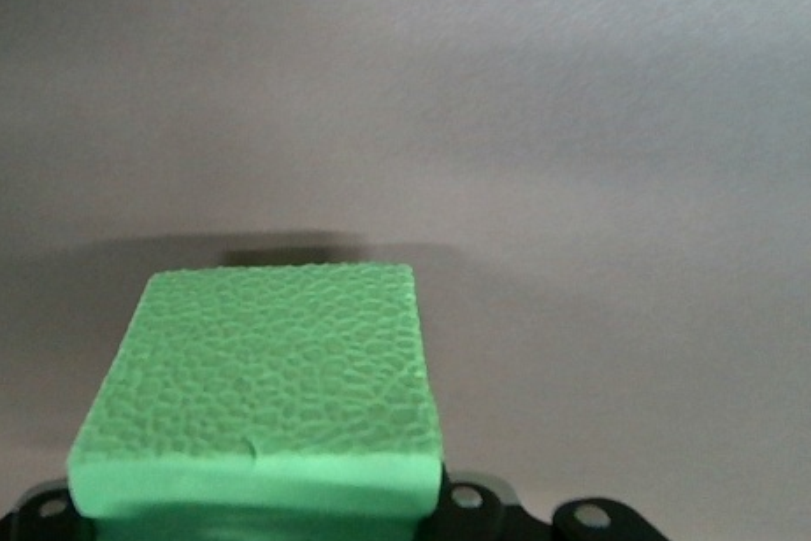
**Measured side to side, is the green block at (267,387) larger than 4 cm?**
Yep

